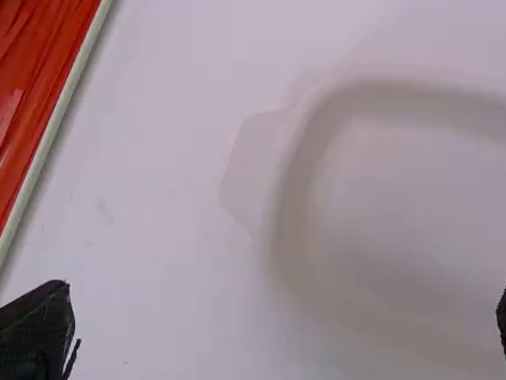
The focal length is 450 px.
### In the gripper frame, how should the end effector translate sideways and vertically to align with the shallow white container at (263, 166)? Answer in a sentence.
It's 1.3 cm to the left and 4.0 cm down in the gripper's frame.

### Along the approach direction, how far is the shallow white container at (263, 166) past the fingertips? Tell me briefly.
Close to 13.0 cm.

